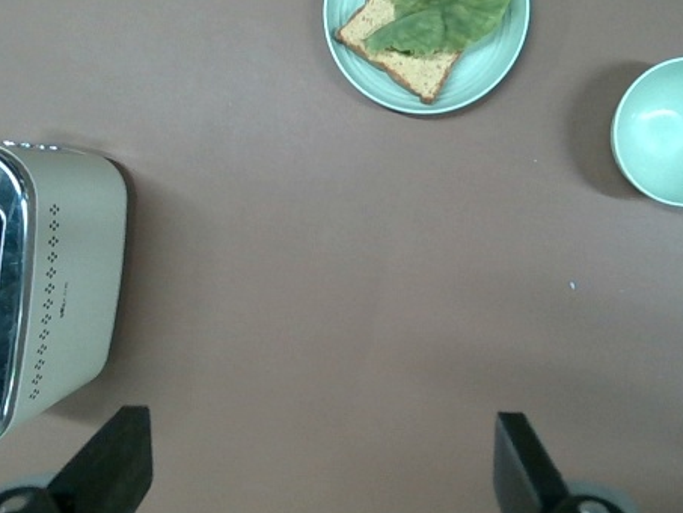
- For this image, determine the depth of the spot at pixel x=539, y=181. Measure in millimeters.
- roughly 583mm
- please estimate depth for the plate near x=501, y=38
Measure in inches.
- roughly 21.9in
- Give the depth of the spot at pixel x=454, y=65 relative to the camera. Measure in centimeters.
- roughly 56.7cm
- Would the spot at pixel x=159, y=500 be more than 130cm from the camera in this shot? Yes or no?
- no
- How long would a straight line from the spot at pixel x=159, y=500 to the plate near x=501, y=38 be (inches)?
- roughly 24.2in
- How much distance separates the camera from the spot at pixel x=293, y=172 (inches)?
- roughly 23.9in
